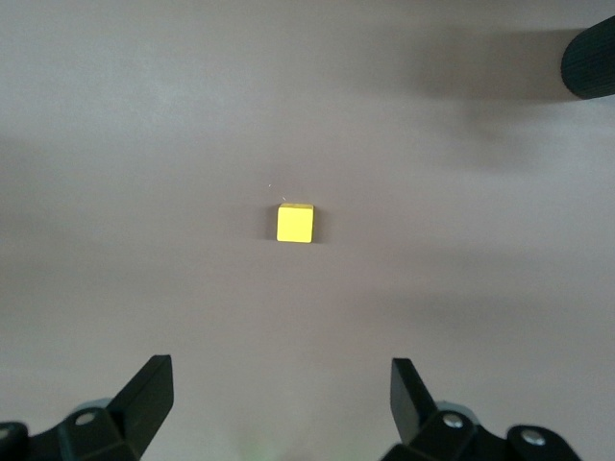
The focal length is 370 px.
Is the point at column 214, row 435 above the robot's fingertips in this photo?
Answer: No.
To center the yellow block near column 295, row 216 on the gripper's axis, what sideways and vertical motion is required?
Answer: Move the gripper 0.6 cm to the left and 3.9 cm up.
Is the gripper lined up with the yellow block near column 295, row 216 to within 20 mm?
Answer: No.
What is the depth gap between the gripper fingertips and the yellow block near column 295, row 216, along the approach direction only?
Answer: Estimated 37.3 cm.
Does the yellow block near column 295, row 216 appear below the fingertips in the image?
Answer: No.
